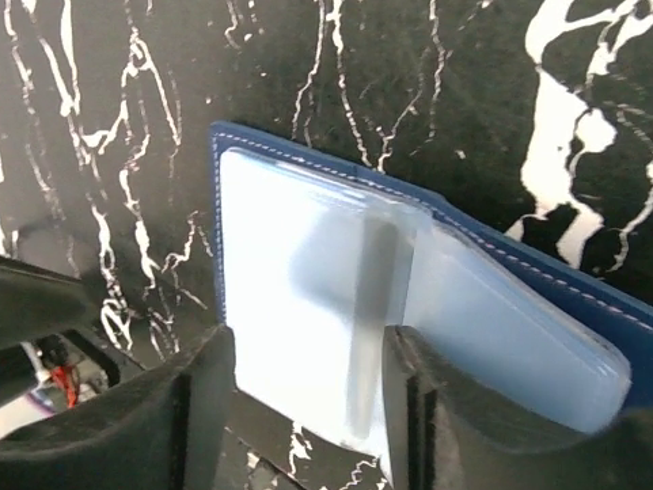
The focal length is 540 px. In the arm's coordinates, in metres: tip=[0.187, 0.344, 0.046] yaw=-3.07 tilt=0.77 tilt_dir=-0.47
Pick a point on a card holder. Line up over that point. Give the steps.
Card holder: at (333, 251)
Spot straight below the gripper: (345, 307)
Offset right in the image ≈ -0.006 m
Offset up in the image ≈ 0.017 m
Image right, in the arm's axes = (cos(yaw), sin(yaw)) = (cos(-3.07), sin(-3.07)) = (-0.997, -0.072)
Image up, in the arm's axes = (-sin(yaw), cos(yaw)) = (0.072, -0.997)
Move = offset right × image right + offset up × image up = -0.006 × (-0.997, -0.072) + 0.017 × (0.072, -0.997) = (0.007, -0.017) m
New position = tip + move = (0.187, 0.344) + (0.007, -0.017) = (0.194, 0.327) m
Length of the move = √(0.007² + (-0.017)²) = 0.018 m
Lined up already (within 0.02 m)? 0.018 < 0.02, so yes
